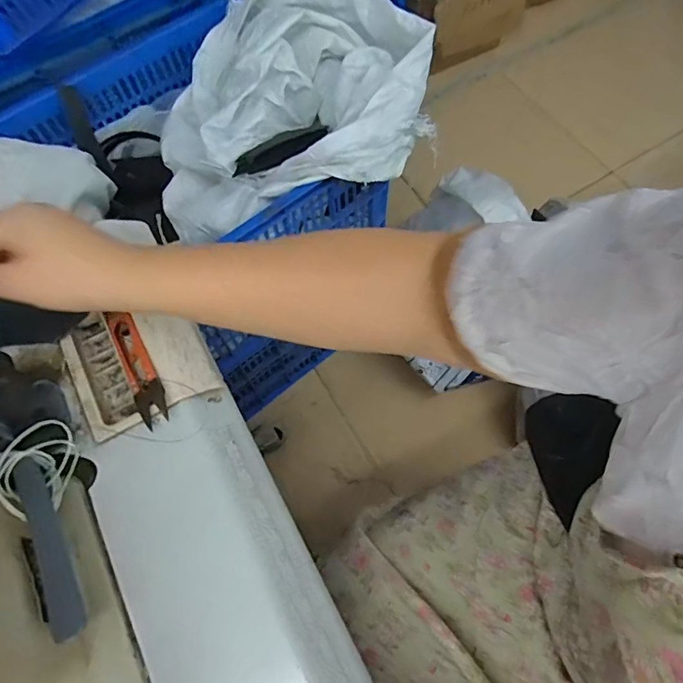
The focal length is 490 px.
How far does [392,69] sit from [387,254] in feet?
1.484

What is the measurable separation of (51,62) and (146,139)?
1.060 ft

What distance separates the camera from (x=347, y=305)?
1.103ft

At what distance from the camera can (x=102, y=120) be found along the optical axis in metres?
0.780

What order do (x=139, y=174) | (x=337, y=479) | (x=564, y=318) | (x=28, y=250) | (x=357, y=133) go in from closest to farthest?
(x=564, y=318) → (x=28, y=250) → (x=357, y=133) → (x=139, y=174) → (x=337, y=479)

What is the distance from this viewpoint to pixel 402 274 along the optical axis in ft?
1.067

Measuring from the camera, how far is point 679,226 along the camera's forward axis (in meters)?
0.196

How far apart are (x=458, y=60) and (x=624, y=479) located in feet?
4.947

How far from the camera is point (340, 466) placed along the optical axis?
107.4 cm

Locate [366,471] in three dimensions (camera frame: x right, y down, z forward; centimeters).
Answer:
(5.4, 28.5, 107.4)

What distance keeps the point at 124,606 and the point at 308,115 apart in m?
0.672

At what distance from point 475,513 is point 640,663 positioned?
25.1cm

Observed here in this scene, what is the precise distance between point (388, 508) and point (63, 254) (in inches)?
17.29

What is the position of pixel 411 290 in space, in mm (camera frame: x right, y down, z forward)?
(46, -34, 322)

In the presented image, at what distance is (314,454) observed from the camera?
42.12 inches

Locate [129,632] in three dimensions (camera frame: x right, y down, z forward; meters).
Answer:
(-0.142, 0.196, 0.331)

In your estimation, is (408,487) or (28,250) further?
(408,487)

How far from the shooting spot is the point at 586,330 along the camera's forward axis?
22.7 centimetres

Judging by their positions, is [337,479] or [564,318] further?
[337,479]

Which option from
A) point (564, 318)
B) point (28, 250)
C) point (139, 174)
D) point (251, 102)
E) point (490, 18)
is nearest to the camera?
point (564, 318)

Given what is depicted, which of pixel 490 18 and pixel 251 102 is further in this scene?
pixel 490 18

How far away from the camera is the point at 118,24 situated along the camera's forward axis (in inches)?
36.99

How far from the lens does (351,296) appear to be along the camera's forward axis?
333 mm
